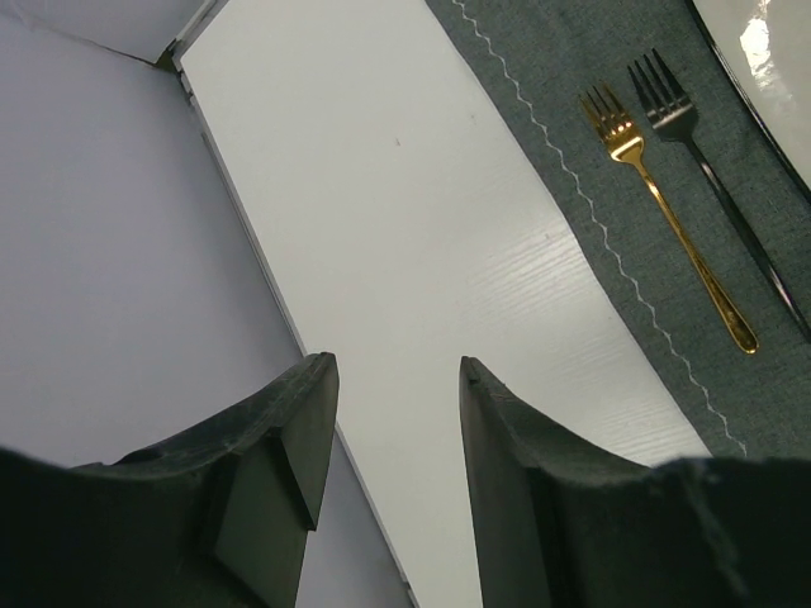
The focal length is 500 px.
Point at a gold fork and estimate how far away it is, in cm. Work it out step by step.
Position in the image: (617, 132)
Edge pixels: (593, 89), (748, 352)
Apparent span = √((748 − 593)² + (352 − 89)²) = 305 px
Real span ≈ 21.2 cm
Depth = focal length × real span / apparent span = 500 × 21.2 / 305 = 34.8 cm
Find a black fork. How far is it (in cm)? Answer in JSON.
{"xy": [672, 113], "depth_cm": 33.3}
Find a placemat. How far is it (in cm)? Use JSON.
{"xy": [536, 51], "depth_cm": 37.3}
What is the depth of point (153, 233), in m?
0.494
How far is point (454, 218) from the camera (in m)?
0.424
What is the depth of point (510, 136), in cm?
39.3
